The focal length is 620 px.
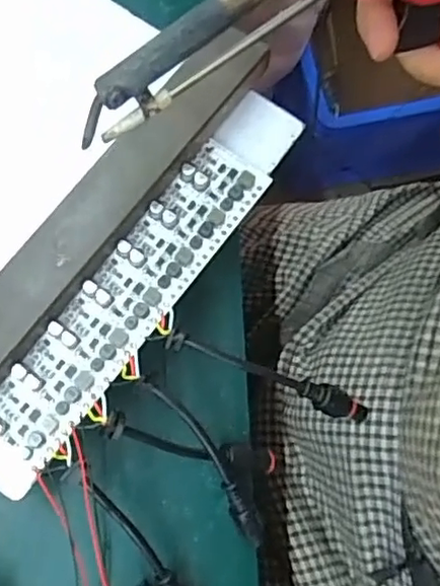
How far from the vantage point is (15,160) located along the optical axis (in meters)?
0.303

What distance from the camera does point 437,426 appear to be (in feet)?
0.778

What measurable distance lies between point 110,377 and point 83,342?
2.0cm

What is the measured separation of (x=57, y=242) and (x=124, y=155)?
0.168 feet

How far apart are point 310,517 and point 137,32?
297 millimetres

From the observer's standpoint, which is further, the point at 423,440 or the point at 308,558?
the point at 308,558

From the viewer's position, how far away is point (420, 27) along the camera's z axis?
0.264 metres

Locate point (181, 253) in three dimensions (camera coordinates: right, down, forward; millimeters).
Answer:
(-18, -18, 284)

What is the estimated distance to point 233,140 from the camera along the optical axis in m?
0.305

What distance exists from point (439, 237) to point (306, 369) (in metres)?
0.122

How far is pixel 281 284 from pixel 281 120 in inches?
5.98

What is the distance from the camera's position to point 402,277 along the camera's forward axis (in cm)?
41.6

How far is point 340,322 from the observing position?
16.35 inches

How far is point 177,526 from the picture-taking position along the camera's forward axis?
0.960 feet

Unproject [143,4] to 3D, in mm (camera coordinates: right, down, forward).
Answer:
(-46, -169, 366)

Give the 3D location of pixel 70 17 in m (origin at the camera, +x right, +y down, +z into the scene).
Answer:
(-0.078, -0.142, 0.315)

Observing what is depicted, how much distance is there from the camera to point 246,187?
0.295 metres

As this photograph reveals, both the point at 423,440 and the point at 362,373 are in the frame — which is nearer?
the point at 423,440

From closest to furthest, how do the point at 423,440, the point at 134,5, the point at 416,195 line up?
the point at 423,440 < the point at 134,5 < the point at 416,195

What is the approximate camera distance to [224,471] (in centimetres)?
27.9

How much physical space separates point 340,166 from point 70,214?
31.69 inches

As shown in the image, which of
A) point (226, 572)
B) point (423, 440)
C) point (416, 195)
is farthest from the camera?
point (416, 195)

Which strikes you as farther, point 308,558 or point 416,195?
point 416,195
